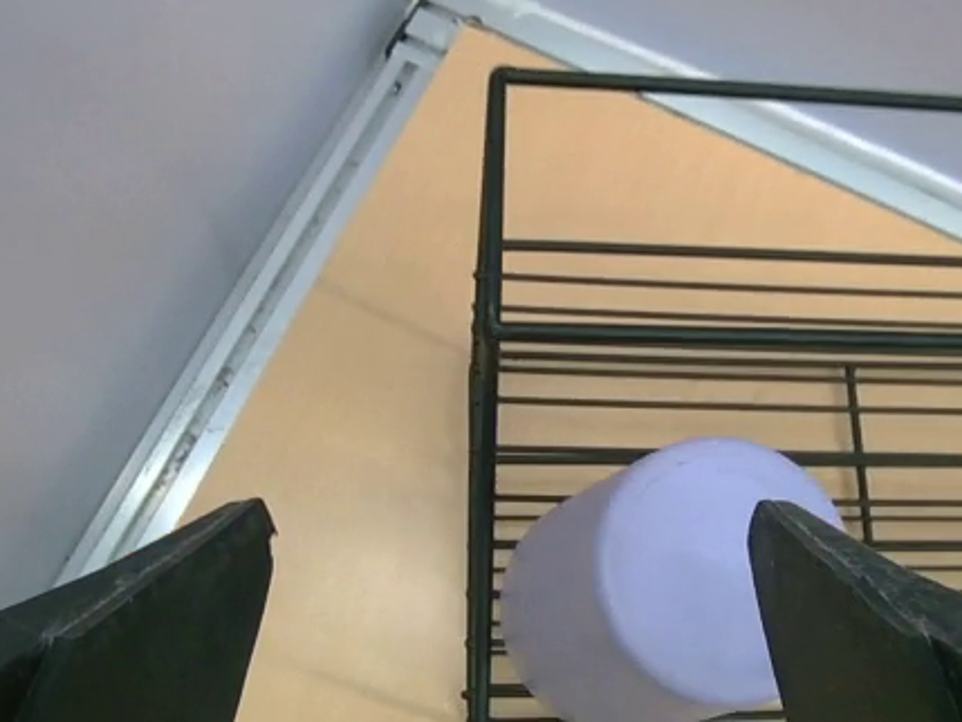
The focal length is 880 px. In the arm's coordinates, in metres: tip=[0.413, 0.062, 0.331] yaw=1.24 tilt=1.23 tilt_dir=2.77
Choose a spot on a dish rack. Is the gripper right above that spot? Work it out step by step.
Dish rack: at (496, 207)
Where the gripper would land: (467, 654)
Error right in the image ≈ 0.000 m
Error up in the image ≈ 0.101 m
Image right, in the arm's axes = (cos(yaw), sin(yaw)) = (cos(1.24), sin(1.24)) = (0.325, 0.946)
Image up, in the arm's axes = (-sin(yaw), cos(yaw)) = (-0.946, 0.325)
Move = error right × image right + error up × image up = 0.000 × (0.325, 0.946) + 0.101 × (-0.946, 0.325) = (-0.096, 0.033) m
New position = tip + move = (0.413, 0.062) + (-0.096, 0.033) = (0.317, 0.095) m
Length of the move = √((-0.096)² + 0.033²) = 0.102 m
Lined up (within 0.02 m)? 0.102 ≥ 0.02, so no
